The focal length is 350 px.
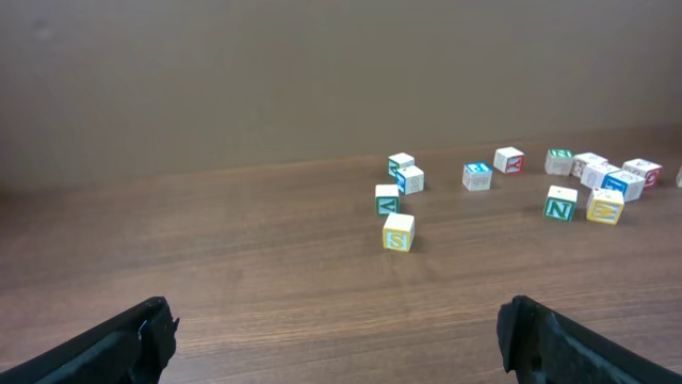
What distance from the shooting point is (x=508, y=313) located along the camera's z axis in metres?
0.10

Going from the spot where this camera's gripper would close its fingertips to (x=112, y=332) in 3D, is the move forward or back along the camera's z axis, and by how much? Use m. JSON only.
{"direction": "back", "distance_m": 0.024}

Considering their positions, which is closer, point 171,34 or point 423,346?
point 423,346

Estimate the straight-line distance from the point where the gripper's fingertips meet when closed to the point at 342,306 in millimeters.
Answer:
238

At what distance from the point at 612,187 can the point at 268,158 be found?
0.52m

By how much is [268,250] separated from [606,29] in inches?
25.22

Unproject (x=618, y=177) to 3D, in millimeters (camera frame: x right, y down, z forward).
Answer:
(355, -19, 439)

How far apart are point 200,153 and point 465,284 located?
0.48 metres

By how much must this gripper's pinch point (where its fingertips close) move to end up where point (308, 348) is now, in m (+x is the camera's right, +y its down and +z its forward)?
(-0.027, 0.095, 0.190)

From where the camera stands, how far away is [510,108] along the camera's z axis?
2.023 ft

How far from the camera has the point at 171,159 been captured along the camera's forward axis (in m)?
0.60

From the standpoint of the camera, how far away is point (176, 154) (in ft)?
1.95

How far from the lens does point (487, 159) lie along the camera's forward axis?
0.58m

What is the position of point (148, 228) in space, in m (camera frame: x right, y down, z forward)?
(-0.259, 0.049, 0.460)

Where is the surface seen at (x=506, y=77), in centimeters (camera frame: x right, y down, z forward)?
(28.1, -19.7, 58.8)

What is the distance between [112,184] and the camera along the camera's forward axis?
1.936 feet

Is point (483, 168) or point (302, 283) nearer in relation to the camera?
point (302, 283)

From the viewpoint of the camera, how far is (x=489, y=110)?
0.61m

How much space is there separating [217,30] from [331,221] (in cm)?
33.0

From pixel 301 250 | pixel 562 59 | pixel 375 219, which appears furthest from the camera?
pixel 562 59

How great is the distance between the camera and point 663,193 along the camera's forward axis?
0.46m

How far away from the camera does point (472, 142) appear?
0.64m

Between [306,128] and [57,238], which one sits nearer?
[57,238]

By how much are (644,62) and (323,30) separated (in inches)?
22.09

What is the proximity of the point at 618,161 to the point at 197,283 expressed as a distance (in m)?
0.64

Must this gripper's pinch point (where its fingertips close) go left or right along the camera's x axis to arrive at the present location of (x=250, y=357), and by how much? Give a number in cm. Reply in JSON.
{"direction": "left", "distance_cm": 7.3}

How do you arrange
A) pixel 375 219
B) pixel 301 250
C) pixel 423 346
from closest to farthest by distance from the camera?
pixel 423 346
pixel 301 250
pixel 375 219
